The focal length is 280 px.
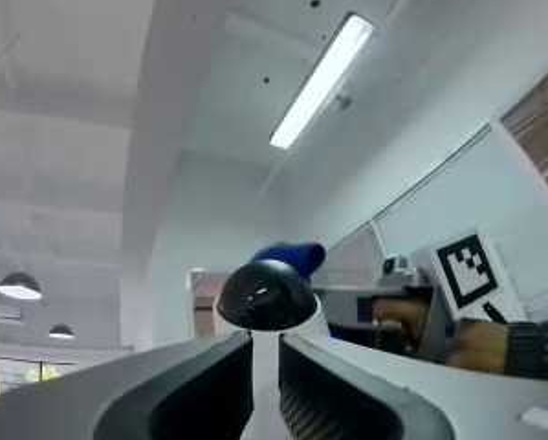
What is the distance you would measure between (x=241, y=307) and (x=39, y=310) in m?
6.153

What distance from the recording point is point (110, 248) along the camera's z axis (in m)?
3.833

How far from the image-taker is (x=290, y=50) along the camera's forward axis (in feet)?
7.483

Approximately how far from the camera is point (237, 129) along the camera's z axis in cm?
310.6

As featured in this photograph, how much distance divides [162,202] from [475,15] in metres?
2.830

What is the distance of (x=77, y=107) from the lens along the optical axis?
2187mm

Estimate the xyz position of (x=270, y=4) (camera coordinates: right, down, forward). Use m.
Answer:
(-0.027, -1.778, 1.908)

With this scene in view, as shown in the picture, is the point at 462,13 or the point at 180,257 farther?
the point at 180,257

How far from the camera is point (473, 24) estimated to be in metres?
1.711

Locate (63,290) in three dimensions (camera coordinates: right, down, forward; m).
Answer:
(-3.739, 1.311, 4.183)

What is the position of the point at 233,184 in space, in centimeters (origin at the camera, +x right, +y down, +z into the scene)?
(-53.4, -47.3, 360.7)

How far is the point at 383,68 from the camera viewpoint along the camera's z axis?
2.469 meters

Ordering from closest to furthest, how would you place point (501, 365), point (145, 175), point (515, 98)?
1. point (501, 365)
2. point (145, 175)
3. point (515, 98)

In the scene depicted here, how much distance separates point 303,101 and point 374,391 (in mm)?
2166

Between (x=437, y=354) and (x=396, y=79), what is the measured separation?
2930 mm

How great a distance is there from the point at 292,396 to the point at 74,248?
4597 mm

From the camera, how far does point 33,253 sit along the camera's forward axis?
3420 millimetres

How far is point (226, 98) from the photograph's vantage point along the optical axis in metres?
2.695

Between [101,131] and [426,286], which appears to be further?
[101,131]

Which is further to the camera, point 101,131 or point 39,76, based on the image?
point 101,131

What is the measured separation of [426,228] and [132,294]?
9.045ft

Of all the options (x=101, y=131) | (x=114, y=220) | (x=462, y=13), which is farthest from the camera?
(x=114, y=220)

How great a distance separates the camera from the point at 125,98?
7.423 ft
